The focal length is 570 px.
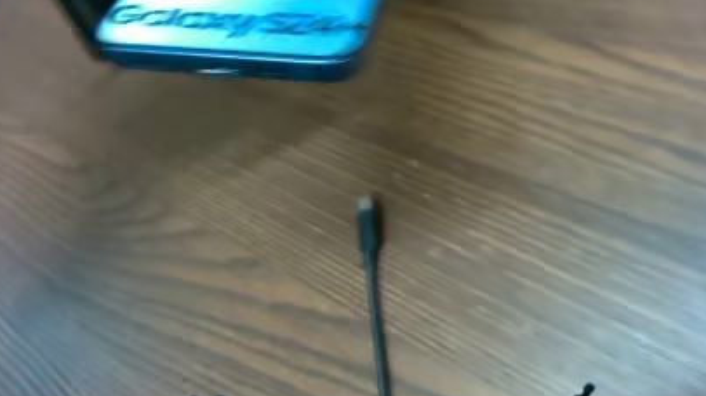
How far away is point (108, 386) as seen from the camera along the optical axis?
0.34 m

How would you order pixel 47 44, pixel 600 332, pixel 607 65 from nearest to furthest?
pixel 600 332 → pixel 607 65 → pixel 47 44

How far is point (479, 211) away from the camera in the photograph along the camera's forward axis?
0.845 ft

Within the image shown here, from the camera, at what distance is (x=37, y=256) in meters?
0.42

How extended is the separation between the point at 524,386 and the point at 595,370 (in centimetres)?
2.9

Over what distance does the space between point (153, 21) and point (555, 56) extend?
0.18 meters

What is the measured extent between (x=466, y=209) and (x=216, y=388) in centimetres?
16.2

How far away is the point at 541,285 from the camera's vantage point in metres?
0.23

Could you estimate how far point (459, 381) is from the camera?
0.773 feet

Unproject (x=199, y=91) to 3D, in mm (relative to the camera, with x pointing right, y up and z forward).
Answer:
(-100, 70, 386)

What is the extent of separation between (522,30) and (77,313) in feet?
1.06

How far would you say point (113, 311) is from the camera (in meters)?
0.36

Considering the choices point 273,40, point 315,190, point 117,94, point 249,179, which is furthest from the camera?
point 117,94

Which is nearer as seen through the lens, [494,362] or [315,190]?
[494,362]

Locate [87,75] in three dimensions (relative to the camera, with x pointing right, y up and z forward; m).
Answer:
(-0.204, 0.095, 0.460)

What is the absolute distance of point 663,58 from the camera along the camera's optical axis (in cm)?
23.8

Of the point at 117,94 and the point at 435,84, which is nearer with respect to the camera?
the point at 435,84

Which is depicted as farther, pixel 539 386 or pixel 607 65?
pixel 607 65

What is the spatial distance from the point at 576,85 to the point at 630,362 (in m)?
0.12

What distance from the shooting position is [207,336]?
31.4 centimetres

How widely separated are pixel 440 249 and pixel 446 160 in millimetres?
45

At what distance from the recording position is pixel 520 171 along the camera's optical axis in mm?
254

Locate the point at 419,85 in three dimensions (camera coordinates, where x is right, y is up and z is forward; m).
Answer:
(0.036, 0.059, 0.297)
